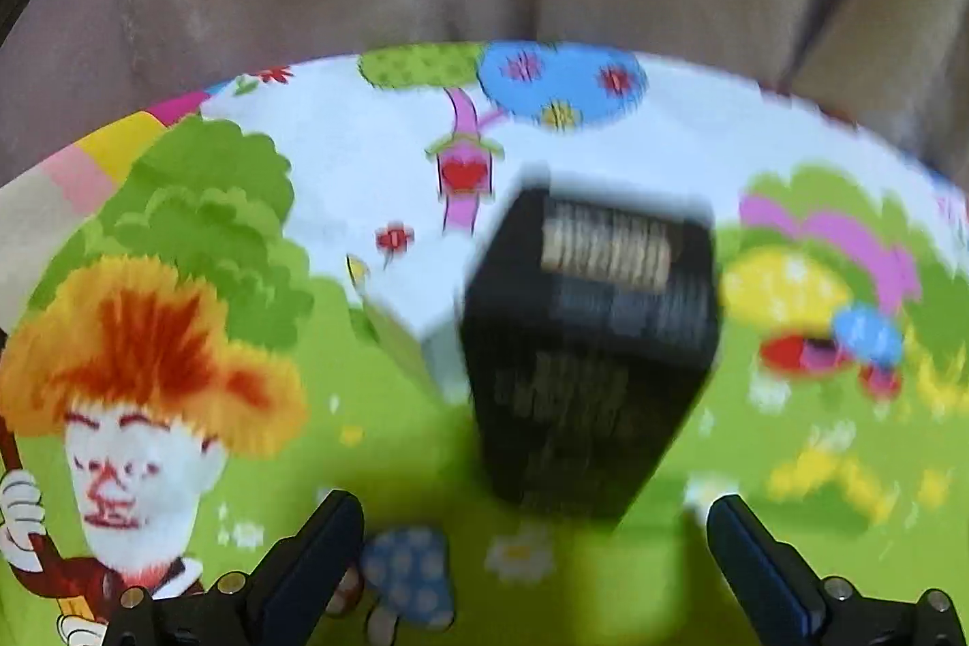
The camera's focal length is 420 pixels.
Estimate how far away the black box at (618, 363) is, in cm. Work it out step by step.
Physical size ≈ 3.6 cm
Endpoints: (459, 330), (705, 382)
Size in the image = √((705 - 459)² + (382 - 330)²) = 251 px
Distance from the camera = focal length × physical size / size in the image = 420 × 3.6 / 251 = 6.0 cm
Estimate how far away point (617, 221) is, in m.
0.07
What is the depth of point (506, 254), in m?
0.06
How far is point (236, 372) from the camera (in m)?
0.13
